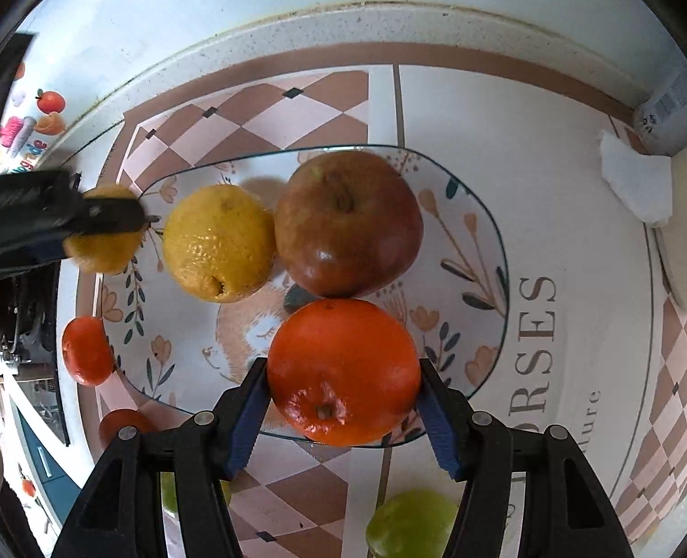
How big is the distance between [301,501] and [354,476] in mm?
47

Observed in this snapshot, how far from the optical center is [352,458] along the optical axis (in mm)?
146

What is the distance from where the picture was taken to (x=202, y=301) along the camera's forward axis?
6.61 inches

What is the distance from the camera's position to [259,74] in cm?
20.0

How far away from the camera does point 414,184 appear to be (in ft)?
0.467

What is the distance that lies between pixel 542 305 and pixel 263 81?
0.920 ft

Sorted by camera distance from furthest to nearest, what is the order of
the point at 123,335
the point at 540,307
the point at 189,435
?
the point at 123,335 → the point at 540,307 → the point at 189,435

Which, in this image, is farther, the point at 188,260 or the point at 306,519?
the point at 306,519

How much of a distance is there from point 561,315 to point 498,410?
72mm

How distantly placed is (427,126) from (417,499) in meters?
0.233

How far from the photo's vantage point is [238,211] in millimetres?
114

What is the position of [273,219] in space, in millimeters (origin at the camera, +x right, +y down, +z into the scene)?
(-33, -29, 128)

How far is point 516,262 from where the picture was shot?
146 mm

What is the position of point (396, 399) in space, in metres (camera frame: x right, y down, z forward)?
(0.019, 0.043, 0.092)

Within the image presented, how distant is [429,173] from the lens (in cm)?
13.6

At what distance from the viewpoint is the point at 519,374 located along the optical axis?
13.7 cm

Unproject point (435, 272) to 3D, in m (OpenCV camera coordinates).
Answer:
(0.049, -0.004, 0.144)

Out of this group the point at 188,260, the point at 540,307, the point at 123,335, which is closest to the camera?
the point at 188,260

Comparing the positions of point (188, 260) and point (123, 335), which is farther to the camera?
point (123, 335)

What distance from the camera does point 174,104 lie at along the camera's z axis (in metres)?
0.217

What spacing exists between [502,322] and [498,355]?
0.053 feet

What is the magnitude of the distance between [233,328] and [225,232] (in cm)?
7.4

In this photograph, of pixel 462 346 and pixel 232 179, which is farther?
pixel 232 179
